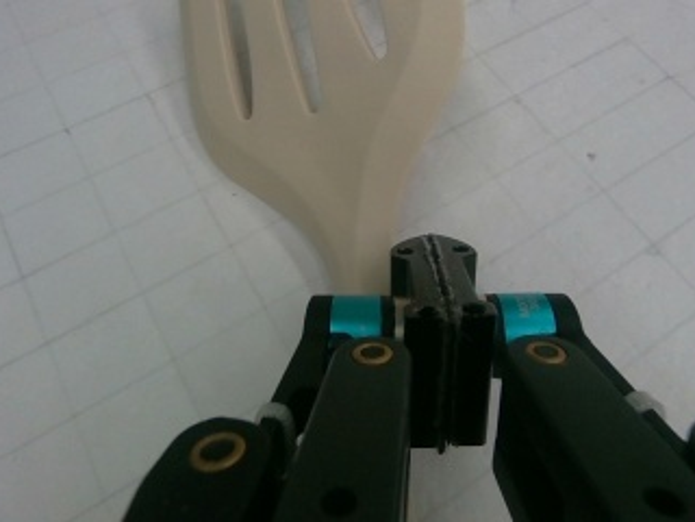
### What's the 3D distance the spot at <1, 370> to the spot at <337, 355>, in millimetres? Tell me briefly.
The Euclidean distance from the spot at <1, 370> to the spot at <337, 355> measures 93 mm.

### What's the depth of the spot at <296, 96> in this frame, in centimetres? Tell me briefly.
From where the picture was taken, the spot at <296, 96> is about 11.8 cm away.

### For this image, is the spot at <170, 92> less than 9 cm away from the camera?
No

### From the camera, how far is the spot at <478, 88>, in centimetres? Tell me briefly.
Seen from the camera, the spot at <478, 88> lies at a depth of 14.2 cm.

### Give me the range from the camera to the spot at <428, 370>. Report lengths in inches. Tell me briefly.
The spot at <428, 370> is at a depth of 2.9 in.

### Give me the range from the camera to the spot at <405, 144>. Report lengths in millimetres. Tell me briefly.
Seen from the camera, the spot at <405, 144> lies at a depth of 99 mm.

